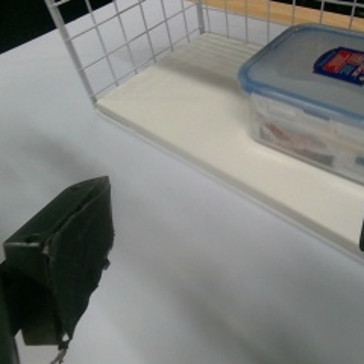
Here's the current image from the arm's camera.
What's the camera depth reading for the box at pixel (360, 99)? Roughly 16.9 centimeters
What's the camera depth reading for the point at (235, 297)? Roughly 17.6 centimeters
What's the camera depth reading for the point at (103, 113)? Roughly 30.5 centimeters
What's the camera depth reading for the point at (143, 267)? Roughly 19.8 centimeters
What's the camera depth reading for the point at (219, 58)? Roughly 32.1 centimeters
What's the camera depth reading for the point at (344, 319)? Roughly 15.8 centimeters
Could you estimate how far the point at (249, 32) is from the camera? Roughly 35.5 centimeters
Let me know the depth of the point at (76, 222). Roughly 7.4 centimeters
